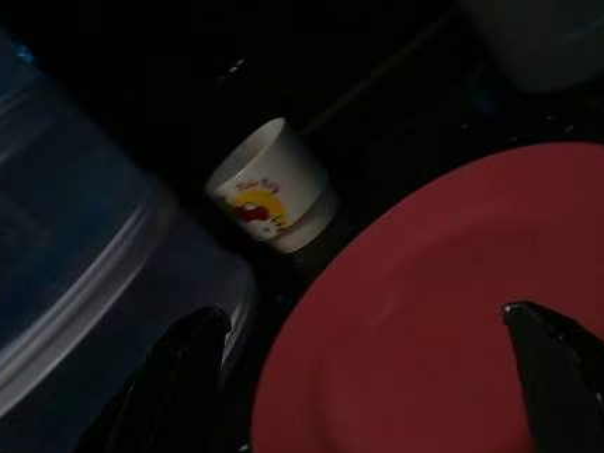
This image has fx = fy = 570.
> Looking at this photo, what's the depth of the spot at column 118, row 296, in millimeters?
369 millimeters
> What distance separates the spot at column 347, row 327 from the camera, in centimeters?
33.0 centimeters
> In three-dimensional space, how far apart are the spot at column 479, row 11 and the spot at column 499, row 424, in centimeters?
25.5 centimeters
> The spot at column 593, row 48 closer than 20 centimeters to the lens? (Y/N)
N
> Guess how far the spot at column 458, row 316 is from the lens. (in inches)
10.7 inches
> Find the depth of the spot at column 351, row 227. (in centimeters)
42.6 centimeters
